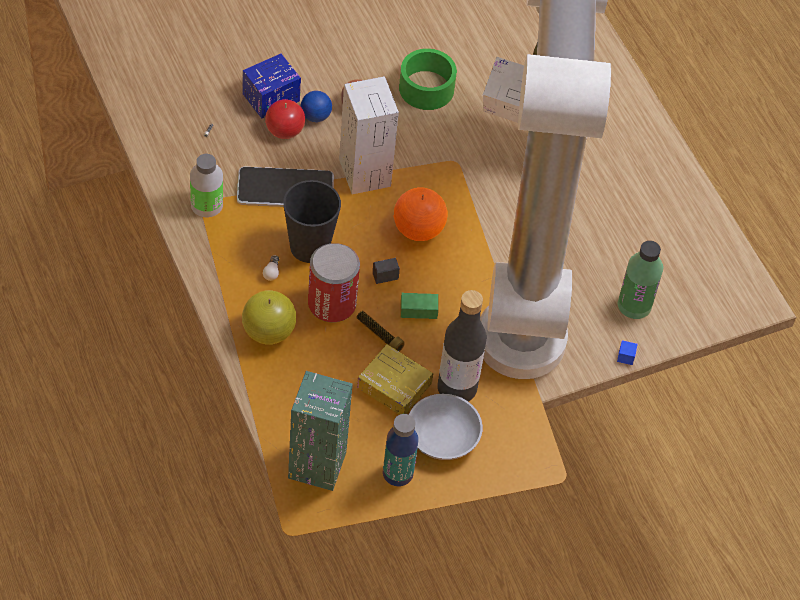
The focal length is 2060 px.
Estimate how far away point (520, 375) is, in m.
3.077
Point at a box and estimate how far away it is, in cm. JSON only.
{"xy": [319, 430], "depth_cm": 283.4}
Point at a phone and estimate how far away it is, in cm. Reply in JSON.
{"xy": [273, 183], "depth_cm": 325.7}
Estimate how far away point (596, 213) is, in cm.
327.8
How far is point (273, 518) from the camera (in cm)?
378.0
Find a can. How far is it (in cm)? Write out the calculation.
Position in the image: (333, 282)
Endpoints: (309, 280), (357, 284)
Span in the image = √((357 - 309)² + (284 - 280)²) = 48 px
True span ≈ 7.1 cm
Depth = focal length × true span / span in the image = 2060 × 7.1 / 48 = 304.7 cm
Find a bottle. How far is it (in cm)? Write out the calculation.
Position in the image: (400, 451)
Endpoints: (385, 448), (416, 451)
Span in the image = √((416 - 385)² + (451 - 448)²) = 31 px
True span ≈ 4.4 cm
Depth = focal length × true span / span in the image = 2060 × 4.4 / 31 = 292.4 cm
